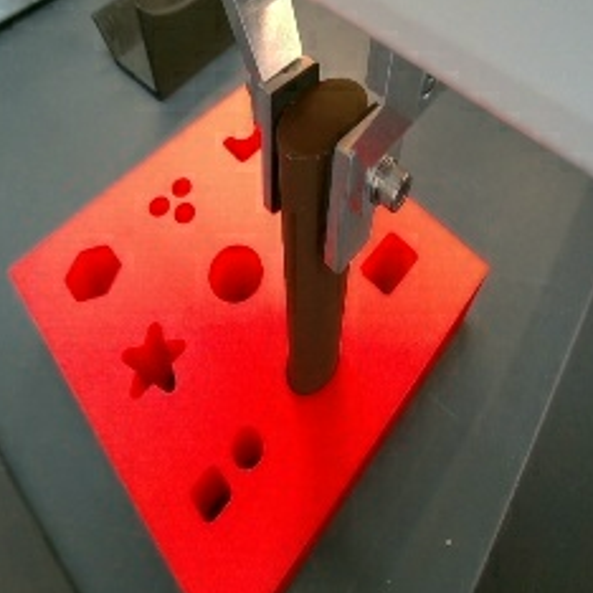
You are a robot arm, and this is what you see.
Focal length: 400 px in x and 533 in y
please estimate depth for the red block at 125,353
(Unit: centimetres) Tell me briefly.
About 23.7 centimeters from the camera.
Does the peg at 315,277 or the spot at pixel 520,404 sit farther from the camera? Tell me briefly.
The spot at pixel 520,404, I'd say.
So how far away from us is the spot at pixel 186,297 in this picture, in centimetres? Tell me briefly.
Somewhere near 25.3 centimeters.
